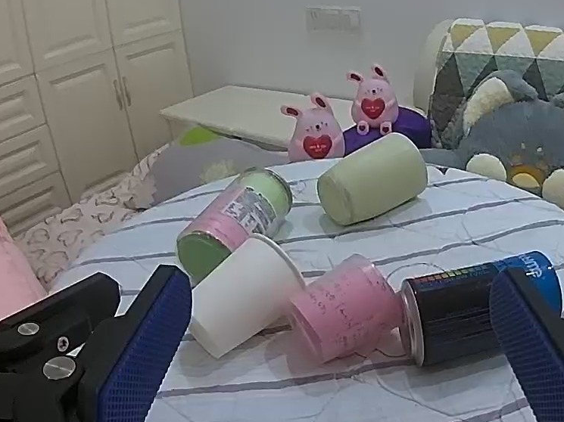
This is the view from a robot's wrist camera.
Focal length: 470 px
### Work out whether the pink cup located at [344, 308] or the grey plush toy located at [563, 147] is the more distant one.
grey plush toy

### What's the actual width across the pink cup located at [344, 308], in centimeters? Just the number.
6.9

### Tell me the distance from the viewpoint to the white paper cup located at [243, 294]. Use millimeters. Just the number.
327

